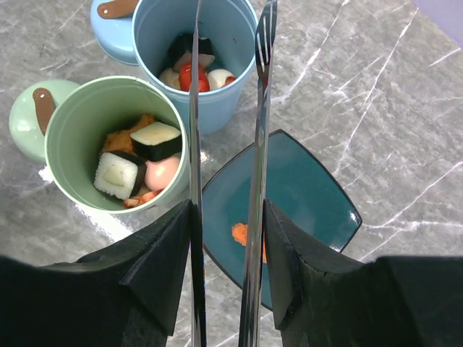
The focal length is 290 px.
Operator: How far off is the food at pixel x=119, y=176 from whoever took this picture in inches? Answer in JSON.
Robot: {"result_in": 10.8}
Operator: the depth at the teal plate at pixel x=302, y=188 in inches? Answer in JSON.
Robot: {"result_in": 14.7}
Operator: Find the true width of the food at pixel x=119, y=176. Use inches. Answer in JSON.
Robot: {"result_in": 1.8}
